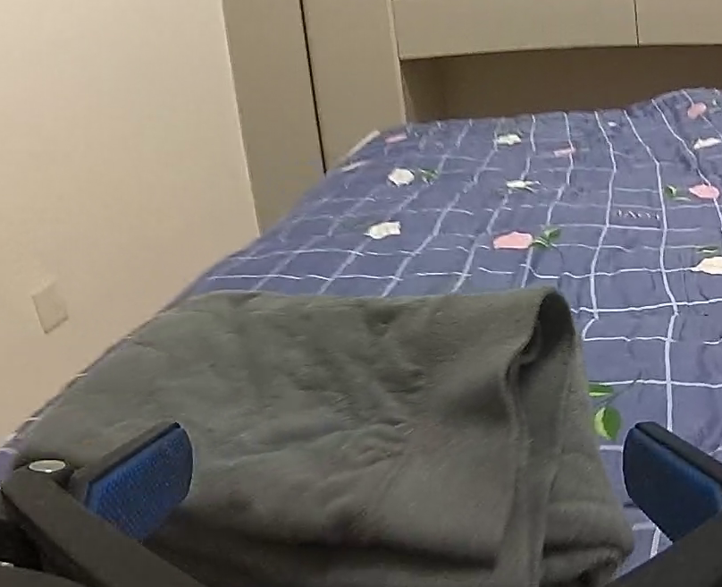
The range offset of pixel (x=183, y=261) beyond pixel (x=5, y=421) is 0.6 meters.
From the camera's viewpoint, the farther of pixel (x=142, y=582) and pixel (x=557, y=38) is pixel (x=557, y=38).
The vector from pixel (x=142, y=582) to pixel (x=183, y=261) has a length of 1.9 meters.
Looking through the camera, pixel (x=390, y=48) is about 1.9 meters away.
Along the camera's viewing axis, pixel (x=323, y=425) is 0.3 meters out.
